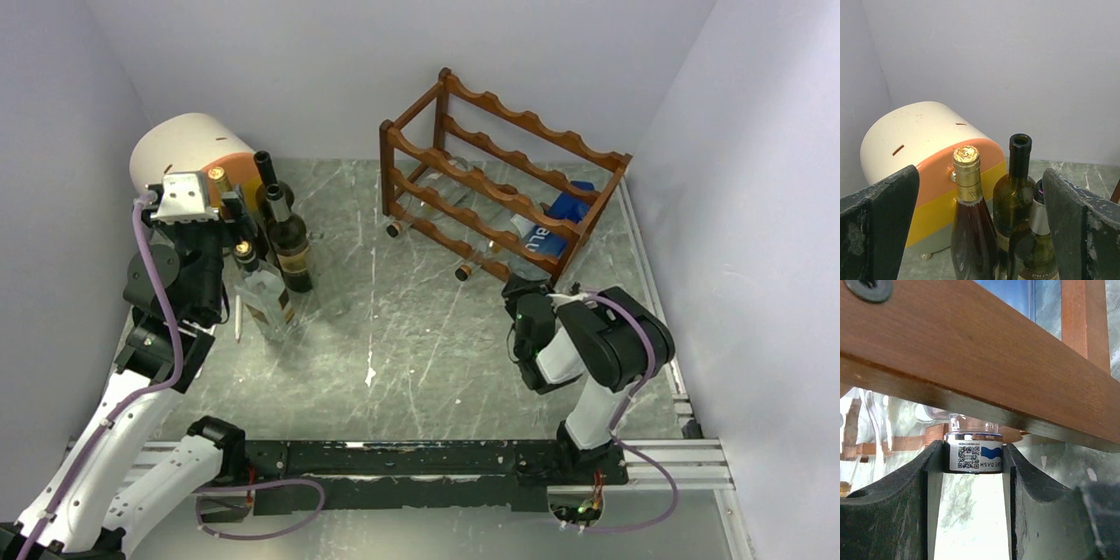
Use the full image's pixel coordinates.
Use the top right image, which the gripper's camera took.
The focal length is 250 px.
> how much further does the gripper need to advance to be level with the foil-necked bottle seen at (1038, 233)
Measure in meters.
0.024 meters
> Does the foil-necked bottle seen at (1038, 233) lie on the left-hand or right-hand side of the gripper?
right
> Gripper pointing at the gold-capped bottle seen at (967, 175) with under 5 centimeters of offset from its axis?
nope
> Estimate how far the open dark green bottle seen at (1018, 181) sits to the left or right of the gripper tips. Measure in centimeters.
right: 4.4 centimeters
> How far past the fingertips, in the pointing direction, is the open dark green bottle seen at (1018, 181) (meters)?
0.100 meters
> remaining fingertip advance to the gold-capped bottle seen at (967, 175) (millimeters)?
59 millimeters
